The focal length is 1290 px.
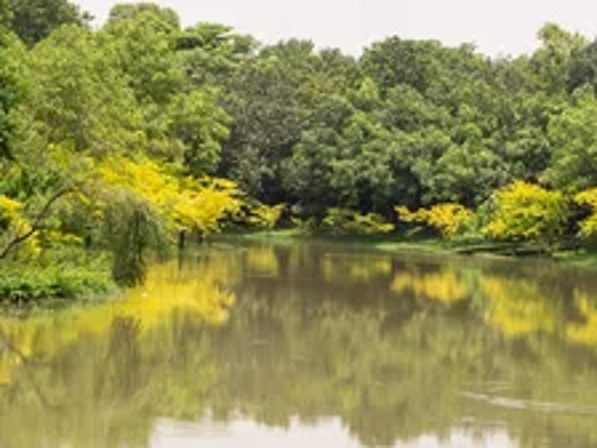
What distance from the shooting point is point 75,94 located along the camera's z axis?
2914cm

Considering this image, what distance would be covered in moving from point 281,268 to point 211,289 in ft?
32.5

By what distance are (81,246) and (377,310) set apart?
22.5 ft

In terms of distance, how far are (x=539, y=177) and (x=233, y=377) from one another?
128 feet

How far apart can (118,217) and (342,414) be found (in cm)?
1272

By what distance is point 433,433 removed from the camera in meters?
12.6

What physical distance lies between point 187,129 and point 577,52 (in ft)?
117

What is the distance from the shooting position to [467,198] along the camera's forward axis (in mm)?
58143

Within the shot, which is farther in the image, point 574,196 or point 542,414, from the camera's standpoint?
point 574,196

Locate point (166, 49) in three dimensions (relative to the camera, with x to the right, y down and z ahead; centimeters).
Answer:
(-411, -547, 4076)

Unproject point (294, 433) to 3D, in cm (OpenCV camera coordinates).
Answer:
(-3, 202, 1243)

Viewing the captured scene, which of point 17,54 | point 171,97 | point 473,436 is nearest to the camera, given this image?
point 473,436

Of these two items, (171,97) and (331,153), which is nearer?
(171,97)

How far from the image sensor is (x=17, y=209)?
24.3 metres

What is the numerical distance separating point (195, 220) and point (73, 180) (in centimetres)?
1091

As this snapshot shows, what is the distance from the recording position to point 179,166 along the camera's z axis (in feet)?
129

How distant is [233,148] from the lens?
62.8 metres

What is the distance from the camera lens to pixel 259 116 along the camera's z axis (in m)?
64.2

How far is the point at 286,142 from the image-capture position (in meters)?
64.4

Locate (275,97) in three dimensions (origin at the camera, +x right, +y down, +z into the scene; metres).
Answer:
(-1.12, -6.45, 65.79)

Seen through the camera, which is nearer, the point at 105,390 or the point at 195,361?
the point at 105,390

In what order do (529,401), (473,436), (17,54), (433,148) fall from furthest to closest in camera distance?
(433,148) > (17,54) > (529,401) > (473,436)

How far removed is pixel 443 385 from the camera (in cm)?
1591
